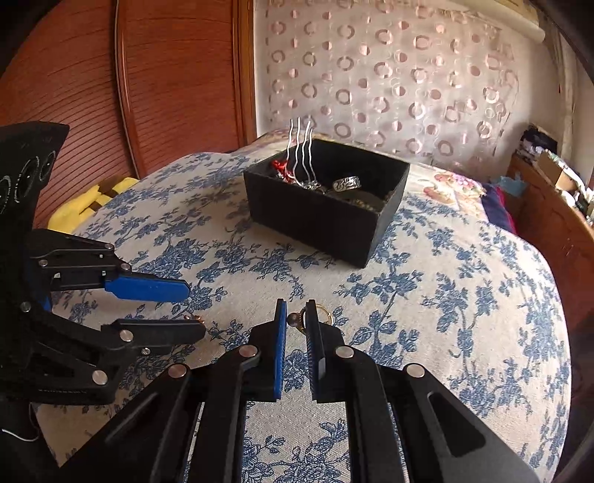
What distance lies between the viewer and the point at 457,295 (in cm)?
15.8

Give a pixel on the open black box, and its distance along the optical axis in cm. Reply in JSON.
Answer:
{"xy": [316, 223], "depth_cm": 18.2}

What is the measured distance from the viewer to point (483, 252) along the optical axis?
195 mm

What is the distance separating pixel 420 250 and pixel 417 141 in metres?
1.898

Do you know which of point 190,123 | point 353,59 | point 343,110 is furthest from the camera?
point 343,110

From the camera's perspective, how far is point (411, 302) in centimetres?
15.7

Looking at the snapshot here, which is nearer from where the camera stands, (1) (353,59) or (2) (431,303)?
(2) (431,303)

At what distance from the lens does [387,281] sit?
173 millimetres

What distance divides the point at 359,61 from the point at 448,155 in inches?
42.65

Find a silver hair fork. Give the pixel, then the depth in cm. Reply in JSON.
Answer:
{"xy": [297, 149], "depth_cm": 24.3}

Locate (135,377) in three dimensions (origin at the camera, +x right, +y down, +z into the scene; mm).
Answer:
(-111, 88, 111)

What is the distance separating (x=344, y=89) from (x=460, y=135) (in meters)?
1.060

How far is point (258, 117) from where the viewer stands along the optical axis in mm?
2047

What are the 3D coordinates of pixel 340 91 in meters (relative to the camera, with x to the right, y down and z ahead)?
(0.384, -1.360, 1.582)

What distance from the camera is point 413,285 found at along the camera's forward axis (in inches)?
6.65

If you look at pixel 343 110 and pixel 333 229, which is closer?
pixel 333 229

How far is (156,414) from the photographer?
1.73 inches

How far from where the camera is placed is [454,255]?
0.629ft

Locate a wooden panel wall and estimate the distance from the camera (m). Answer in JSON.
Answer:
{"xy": [167, 93], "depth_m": 0.678}

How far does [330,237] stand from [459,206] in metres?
0.954
